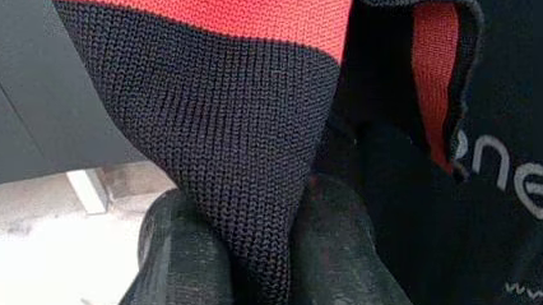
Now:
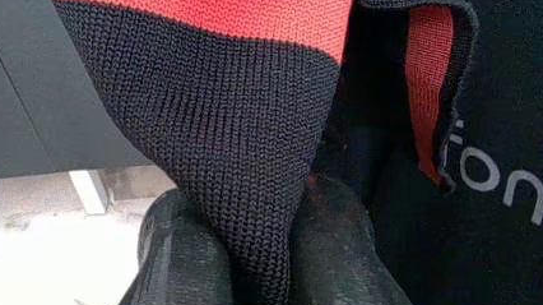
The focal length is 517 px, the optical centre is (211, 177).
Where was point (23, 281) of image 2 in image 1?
[29, 284]
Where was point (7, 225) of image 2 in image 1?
[9, 230]
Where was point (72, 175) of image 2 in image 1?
[70, 176]
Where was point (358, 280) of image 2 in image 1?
on the gripper
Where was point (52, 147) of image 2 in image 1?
[48, 149]
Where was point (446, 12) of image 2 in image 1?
on the gripper
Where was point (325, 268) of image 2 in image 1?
on the gripper
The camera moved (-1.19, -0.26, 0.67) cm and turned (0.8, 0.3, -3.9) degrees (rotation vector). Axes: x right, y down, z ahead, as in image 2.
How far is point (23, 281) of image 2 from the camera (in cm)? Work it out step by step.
Match in image 1: (29, 284)
Lens distortion: small
Without the rotation = (29, 284) rotated by (-0.8, -0.3, 3.9) degrees = (18, 279)
Parallax in x = 18 - 23 = -5 px, too small to triangulate
Estimated depth ~ 94.0 cm
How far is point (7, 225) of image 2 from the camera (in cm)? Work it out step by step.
Match in image 1: (9, 230)
Lens distortion: small
Without the rotation = (9, 230) rotated by (-0.8, -0.3, 3.9) degrees = (2, 223)
Parallax in x = 2 - 7 = -5 px, too small to triangulate
Estimated depth ~ 102.6 cm
